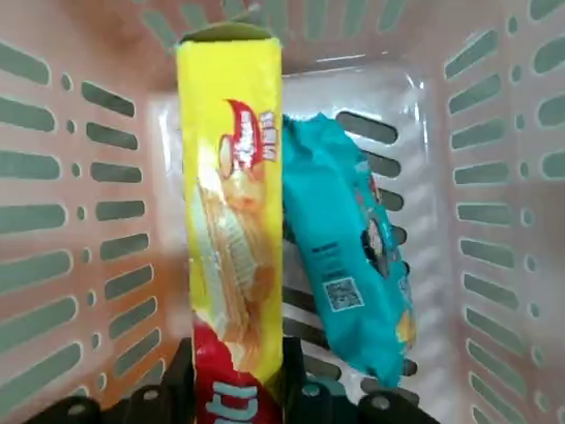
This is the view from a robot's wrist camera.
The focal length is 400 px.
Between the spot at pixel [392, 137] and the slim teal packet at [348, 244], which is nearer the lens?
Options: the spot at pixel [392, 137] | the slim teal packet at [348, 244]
the slim teal packet at [348, 244]
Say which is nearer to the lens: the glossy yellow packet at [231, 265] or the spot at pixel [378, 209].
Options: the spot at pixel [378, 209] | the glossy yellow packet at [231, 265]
the glossy yellow packet at [231, 265]
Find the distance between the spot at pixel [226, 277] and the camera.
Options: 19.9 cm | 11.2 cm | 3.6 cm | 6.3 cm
11.2 cm
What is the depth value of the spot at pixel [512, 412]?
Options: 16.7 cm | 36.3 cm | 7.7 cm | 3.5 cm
16.7 cm
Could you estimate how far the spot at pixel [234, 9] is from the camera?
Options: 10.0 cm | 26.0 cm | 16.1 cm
16.1 cm
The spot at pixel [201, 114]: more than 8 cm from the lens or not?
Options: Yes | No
Yes
